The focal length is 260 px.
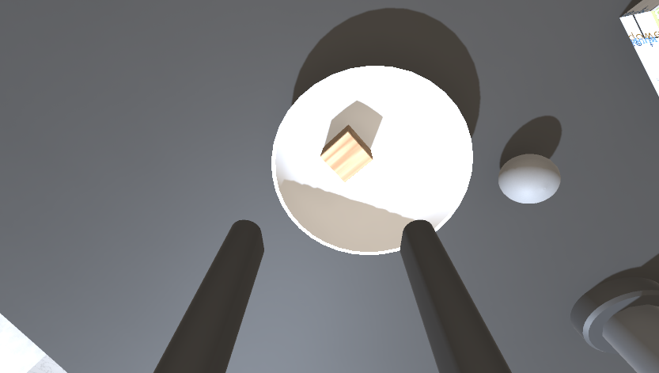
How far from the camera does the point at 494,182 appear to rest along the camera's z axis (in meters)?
0.23

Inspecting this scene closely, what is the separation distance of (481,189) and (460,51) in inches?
4.67

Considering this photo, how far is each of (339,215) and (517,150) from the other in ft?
0.53

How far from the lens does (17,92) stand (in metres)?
0.23

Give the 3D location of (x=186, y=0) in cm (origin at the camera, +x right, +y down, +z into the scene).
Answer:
(-10.7, -13.9, 19.5)

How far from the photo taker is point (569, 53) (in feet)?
0.62

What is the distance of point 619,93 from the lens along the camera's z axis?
19.7cm

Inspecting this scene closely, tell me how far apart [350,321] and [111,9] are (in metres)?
0.38

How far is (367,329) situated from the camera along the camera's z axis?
0.32m

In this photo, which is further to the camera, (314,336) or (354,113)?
(314,336)

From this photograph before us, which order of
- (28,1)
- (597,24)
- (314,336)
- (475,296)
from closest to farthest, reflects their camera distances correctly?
(597,24) → (28,1) → (475,296) → (314,336)

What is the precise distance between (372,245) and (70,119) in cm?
30.0

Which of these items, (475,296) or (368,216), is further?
(475,296)

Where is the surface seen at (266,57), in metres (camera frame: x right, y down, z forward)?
(-0.050, -0.102, 0.207)

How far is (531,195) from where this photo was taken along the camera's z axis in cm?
19.5

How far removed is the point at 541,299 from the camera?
0.917 feet

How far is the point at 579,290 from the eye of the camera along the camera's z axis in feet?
0.89
